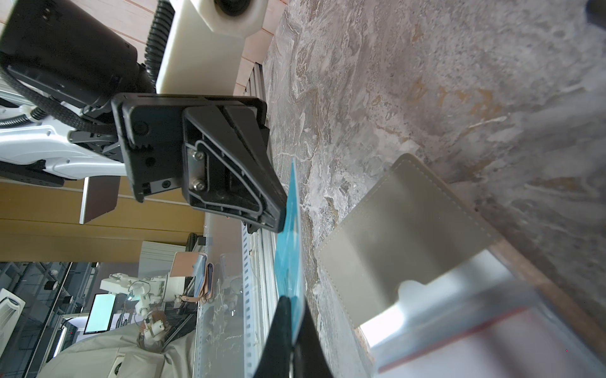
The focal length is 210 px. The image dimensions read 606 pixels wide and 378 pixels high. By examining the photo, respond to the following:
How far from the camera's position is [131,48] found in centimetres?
16.6

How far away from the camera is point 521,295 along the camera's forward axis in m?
0.09

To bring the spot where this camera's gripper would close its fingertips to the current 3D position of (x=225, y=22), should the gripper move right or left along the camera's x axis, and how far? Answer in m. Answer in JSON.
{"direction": "left", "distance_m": 0.030}

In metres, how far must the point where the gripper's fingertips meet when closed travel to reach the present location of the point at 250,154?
0.07

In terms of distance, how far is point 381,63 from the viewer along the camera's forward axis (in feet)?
0.58

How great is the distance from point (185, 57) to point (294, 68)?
24.3cm

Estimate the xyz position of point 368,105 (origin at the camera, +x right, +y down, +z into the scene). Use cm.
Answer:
(6.9, -6.5, 18.2)

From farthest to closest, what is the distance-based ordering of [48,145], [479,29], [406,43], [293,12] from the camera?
[293,12] → [48,145] → [406,43] → [479,29]

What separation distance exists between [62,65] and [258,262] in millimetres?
288

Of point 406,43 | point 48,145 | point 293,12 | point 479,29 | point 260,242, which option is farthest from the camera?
point 293,12

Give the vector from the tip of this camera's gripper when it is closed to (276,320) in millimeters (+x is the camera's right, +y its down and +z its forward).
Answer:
(-4, -5, -18)

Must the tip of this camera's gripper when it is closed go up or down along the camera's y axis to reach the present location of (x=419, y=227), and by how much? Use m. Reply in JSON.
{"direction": "up", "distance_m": 0.028}

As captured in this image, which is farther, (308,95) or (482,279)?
(308,95)

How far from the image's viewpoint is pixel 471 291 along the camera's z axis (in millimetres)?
97

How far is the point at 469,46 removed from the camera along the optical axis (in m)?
0.12

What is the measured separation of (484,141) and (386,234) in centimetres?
6.9

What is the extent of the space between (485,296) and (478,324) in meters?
0.01

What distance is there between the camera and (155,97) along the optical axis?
0.12 meters

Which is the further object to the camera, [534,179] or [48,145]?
[48,145]

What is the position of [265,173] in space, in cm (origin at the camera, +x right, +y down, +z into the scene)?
(-1.3, -0.6, 11.4)

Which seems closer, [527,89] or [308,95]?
[527,89]

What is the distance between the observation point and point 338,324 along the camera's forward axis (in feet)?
0.57

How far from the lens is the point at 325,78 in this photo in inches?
9.78

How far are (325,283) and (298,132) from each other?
179mm

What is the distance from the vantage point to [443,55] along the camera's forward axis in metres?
0.13

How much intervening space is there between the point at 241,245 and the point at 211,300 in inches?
9.39

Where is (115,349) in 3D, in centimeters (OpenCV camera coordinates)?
(-61.7, 54.9, 75.0)
